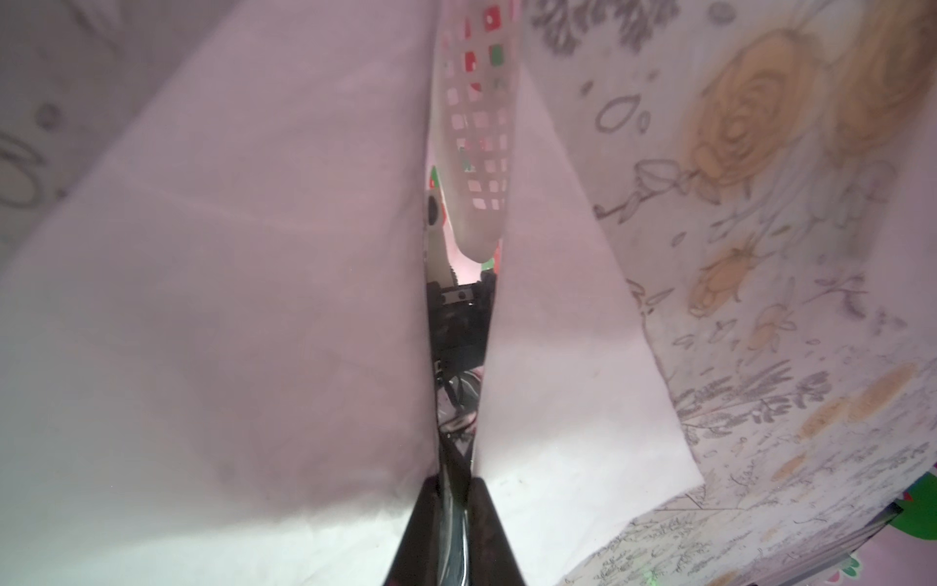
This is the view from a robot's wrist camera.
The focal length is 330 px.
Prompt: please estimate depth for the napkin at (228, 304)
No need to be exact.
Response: 5 centimetres

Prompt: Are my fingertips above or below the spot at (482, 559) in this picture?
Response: Above

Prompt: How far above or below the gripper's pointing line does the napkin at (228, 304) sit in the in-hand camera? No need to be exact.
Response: Up: 6 centimetres

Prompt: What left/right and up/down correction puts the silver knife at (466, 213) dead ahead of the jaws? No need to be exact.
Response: Right: 0 centimetres, up: 8 centimetres

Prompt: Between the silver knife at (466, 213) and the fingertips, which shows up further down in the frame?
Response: The fingertips

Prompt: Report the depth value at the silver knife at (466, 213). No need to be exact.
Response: 6 centimetres

